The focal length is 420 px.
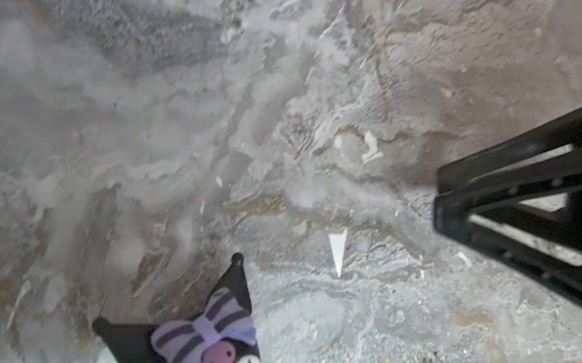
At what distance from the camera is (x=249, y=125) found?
0.582 ft

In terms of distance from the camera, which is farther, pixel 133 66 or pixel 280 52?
pixel 280 52

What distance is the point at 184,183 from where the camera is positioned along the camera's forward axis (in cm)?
16.4

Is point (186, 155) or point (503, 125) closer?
point (186, 155)

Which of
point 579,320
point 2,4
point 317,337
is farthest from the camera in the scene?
point 579,320

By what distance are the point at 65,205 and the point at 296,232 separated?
86mm

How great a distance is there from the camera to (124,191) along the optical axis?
0.15 m

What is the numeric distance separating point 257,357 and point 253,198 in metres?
0.06

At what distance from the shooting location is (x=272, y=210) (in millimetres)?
179

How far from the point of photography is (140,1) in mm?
163

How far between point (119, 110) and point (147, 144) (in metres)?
0.01

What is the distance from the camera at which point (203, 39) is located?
0.565 feet

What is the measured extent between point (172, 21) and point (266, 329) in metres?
0.12

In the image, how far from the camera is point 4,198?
141 mm

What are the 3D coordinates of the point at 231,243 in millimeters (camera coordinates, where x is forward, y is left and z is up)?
(170, 23, -24)

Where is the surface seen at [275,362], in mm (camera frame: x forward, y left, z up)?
(174, 6, -71)

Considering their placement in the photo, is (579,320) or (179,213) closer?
(179,213)

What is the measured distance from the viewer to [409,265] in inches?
8.18

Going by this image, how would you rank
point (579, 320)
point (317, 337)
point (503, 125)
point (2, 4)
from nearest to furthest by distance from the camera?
point (2, 4), point (317, 337), point (503, 125), point (579, 320)

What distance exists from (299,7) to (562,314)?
24.0cm

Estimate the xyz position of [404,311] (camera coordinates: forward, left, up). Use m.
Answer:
(0.204, -0.057, -0.061)

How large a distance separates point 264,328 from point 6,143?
0.11m

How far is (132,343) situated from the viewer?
133 millimetres
